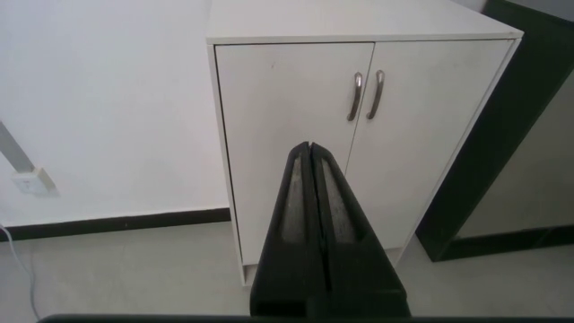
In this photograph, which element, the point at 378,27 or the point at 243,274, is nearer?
the point at 378,27

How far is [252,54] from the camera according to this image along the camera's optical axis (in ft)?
1.368

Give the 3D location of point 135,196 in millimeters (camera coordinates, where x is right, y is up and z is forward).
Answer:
(-488, -101, 952)

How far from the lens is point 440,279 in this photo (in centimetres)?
98.5

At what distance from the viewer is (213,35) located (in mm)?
393

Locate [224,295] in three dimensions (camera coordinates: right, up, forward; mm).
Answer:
(-190, -406, 910)

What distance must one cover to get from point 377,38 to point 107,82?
2.055 feet

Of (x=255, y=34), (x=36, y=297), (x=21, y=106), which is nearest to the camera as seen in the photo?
(x=255, y=34)

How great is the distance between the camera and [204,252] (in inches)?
39.44

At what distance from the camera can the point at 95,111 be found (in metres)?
0.743

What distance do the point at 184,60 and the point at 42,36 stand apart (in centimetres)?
28.8

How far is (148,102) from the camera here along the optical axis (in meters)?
0.748

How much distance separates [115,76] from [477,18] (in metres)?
0.776

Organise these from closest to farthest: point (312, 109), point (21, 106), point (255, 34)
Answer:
point (255, 34) → point (312, 109) → point (21, 106)

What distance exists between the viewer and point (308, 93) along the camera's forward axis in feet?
1.572

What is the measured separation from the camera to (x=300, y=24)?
17.52 inches

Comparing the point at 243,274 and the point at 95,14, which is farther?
the point at 243,274

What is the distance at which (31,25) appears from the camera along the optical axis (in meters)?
0.604

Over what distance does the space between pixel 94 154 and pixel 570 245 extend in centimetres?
168.9

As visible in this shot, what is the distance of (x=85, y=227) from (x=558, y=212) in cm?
158.8

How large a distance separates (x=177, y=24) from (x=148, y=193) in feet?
1.808

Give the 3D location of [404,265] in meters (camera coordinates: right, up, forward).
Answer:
(0.413, -0.346, 1.008)

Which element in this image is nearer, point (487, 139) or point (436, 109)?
point (436, 109)
